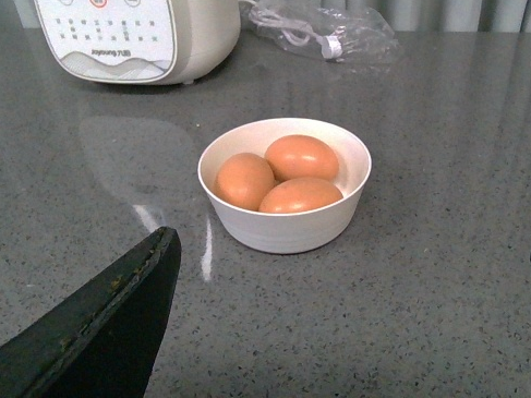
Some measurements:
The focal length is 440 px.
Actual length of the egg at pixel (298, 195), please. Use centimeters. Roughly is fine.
approx. 5 cm
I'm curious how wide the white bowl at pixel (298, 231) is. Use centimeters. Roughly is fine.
approx. 11 cm
